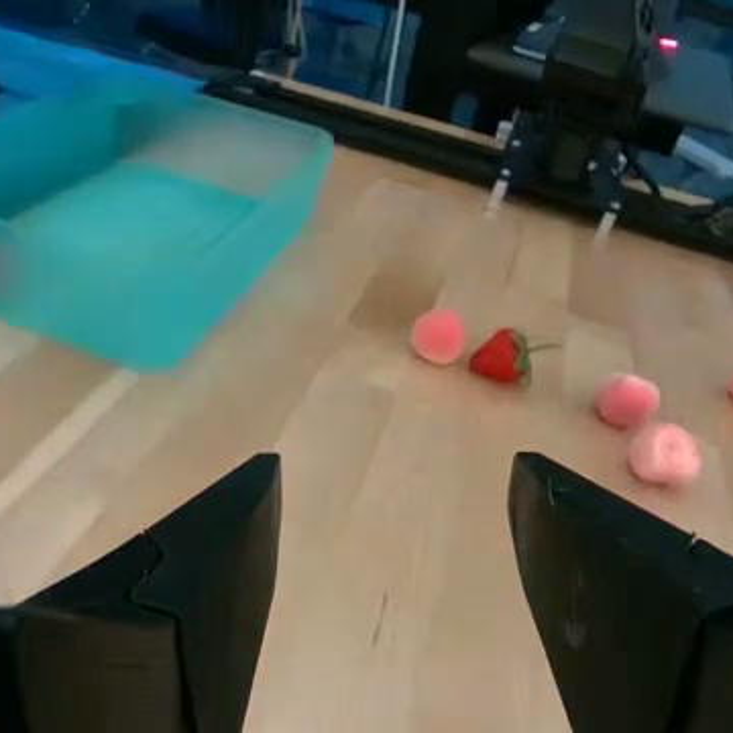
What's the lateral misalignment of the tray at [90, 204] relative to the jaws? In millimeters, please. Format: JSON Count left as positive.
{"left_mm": 192}
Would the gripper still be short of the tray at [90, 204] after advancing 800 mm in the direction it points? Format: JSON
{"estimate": false}
